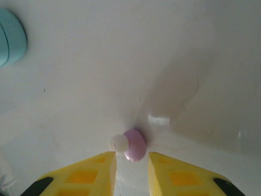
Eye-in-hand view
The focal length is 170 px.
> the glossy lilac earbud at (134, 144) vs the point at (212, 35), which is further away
The glossy lilac earbud at (134, 144)
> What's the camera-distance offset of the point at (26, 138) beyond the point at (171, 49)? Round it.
Around 13 cm
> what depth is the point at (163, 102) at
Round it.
Around 10 cm
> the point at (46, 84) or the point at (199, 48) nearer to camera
The point at (199, 48)
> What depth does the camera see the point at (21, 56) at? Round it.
Around 13 cm
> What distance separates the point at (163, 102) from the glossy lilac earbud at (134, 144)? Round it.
Around 3 cm
